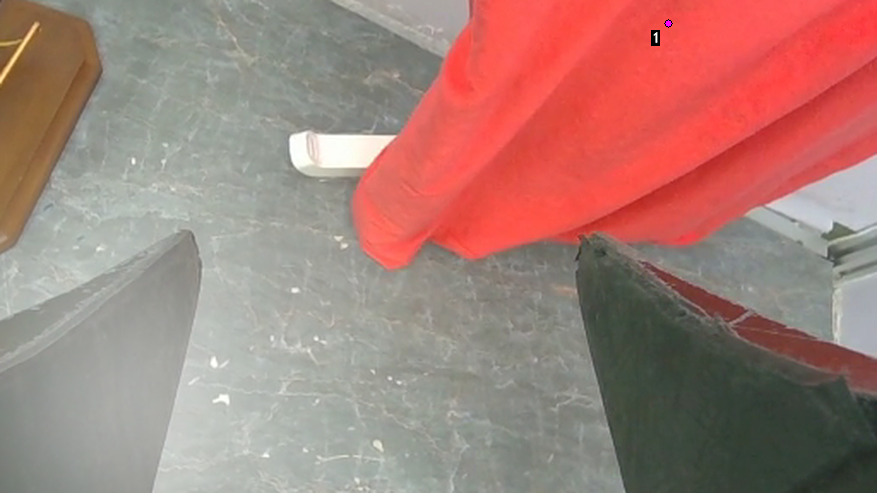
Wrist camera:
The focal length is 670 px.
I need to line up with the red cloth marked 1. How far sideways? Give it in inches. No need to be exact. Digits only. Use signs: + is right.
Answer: 5
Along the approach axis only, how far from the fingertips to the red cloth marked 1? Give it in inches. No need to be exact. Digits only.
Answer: 7
